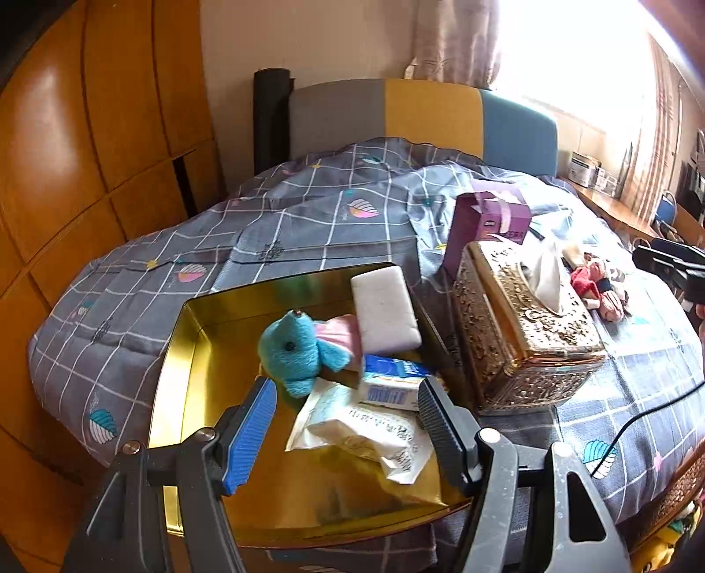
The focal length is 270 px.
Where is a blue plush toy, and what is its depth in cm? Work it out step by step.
Pixel: (292, 355)
Endpoints: (269, 325), (318, 372)
Size in the image = √((318 − 269)² + (372 − 325)²) = 68 px
Physical size ≈ 6.7 cm
Distance = focal length × physical size ÷ size in the image = 270 × 6.7 ÷ 68 = 26.6 cm
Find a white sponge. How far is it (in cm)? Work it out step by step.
Pixel: (380, 295)
Endpoints: (357, 317), (411, 305)
Size in the image = √((411 − 357)² + (317 − 305)²) = 55 px
Physical size ≈ 5.7 cm
Distance = focal length × physical size ÷ size in the image = 270 × 5.7 ÷ 55 = 28.0 cm
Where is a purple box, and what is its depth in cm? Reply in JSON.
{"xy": [498, 210], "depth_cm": 28.2}
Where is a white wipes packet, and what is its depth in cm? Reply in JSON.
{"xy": [385, 436], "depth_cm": 18.4}
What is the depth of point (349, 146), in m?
0.818
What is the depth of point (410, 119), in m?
0.806
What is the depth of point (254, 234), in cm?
48.2
